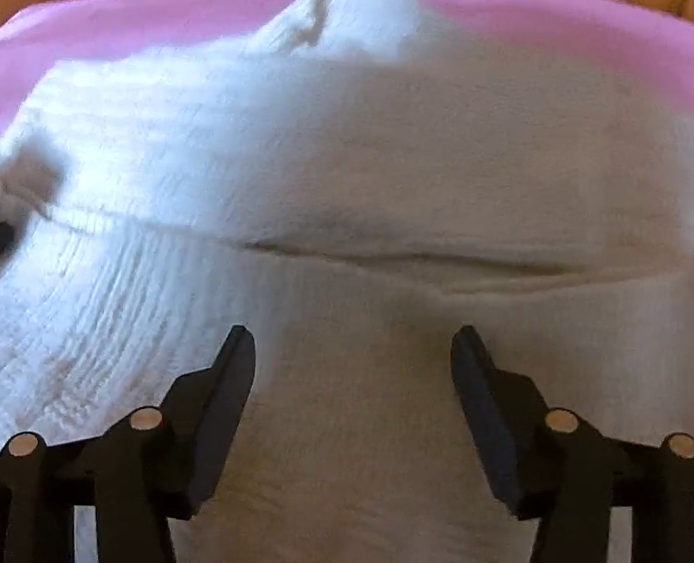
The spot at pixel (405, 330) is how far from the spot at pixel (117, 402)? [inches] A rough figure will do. About 4 in.
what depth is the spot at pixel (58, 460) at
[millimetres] About 70 mm.
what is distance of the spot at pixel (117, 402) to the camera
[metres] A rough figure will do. About 0.14 m.
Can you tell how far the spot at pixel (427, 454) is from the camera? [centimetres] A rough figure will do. About 12 cm.
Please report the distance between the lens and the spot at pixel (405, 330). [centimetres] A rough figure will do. About 15 cm.
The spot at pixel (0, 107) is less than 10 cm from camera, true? No.
